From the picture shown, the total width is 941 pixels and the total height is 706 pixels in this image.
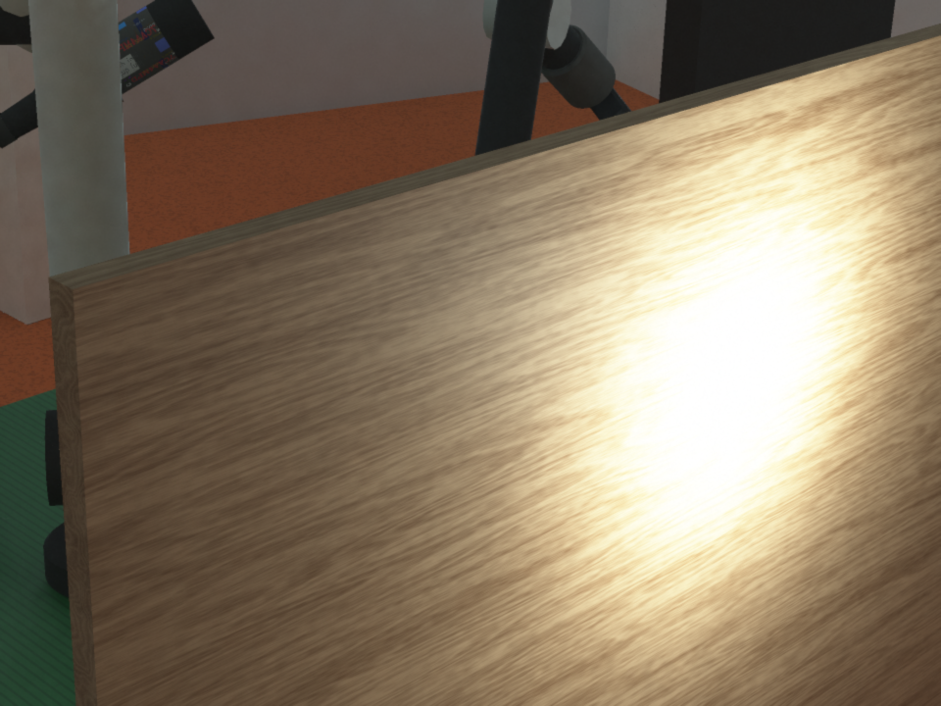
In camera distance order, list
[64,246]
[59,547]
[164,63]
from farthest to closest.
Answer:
1. [164,63]
2. [59,547]
3. [64,246]

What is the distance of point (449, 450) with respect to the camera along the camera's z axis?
3.599ft

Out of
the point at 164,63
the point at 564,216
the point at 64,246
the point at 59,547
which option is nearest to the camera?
the point at 564,216

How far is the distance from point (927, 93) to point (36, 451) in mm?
964

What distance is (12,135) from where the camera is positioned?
1.794m

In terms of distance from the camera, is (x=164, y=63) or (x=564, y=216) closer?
(x=564, y=216)

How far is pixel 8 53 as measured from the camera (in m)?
3.706

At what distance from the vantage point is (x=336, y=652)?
1.080 meters

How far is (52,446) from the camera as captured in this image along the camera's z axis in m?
1.568

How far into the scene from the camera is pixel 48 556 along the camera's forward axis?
162.1cm

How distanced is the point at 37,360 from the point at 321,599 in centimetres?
284.9

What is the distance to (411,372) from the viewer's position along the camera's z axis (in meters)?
1.051

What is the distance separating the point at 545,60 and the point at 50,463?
0.653 meters

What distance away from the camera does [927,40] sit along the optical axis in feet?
4.409

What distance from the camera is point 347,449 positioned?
1.033m

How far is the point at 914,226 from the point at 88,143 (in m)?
0.629

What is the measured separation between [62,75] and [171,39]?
1.351 ft

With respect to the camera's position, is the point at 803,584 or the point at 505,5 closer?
the point at 803,584

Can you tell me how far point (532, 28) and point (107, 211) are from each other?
1.426 feet

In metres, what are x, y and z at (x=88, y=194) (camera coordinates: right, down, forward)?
(-0.294, -0.122, 1.436)

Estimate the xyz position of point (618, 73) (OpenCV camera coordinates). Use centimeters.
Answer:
(46.1, -87.5, 583.1)

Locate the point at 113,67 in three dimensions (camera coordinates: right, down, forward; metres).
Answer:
(-0.268, -0.214, 1.396)
